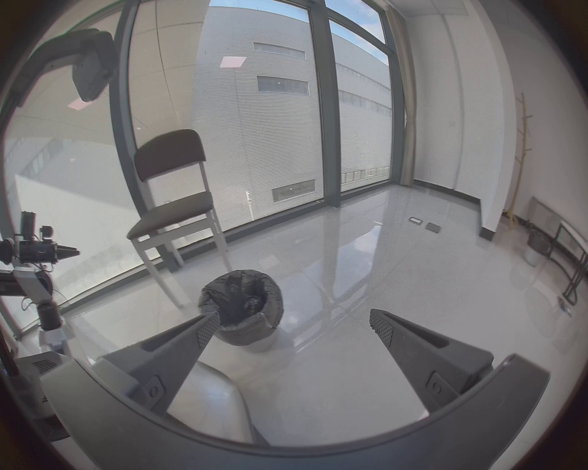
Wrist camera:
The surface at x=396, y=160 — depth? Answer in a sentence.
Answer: The surface at x=396, y=160 lies at roughly 2148 mm from the camera.
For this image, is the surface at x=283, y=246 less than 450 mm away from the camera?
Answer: No
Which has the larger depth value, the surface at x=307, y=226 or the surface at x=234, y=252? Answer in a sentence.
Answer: Looking at the surface at x=307, y=226 and the surface at x=234, y=252, the one further back is the surface at x=307, y=226.
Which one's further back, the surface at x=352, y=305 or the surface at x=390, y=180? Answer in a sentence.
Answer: When the surface at x=352, y=305 and the surface at x=390, y=180 are compared by camera distance, the farther is the surface at x=390, y=180.
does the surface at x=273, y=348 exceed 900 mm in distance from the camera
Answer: No
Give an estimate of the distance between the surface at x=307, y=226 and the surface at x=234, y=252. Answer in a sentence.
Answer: Measured in 3D, the distance from the surface at x=307, y=226 to the surface at x=234, y=252 is 578 mm.
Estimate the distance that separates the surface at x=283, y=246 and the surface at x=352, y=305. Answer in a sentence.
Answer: A string stretched from the surface at x=283, y=246 to the surface at x=352, y=305 would measure 574 mm.
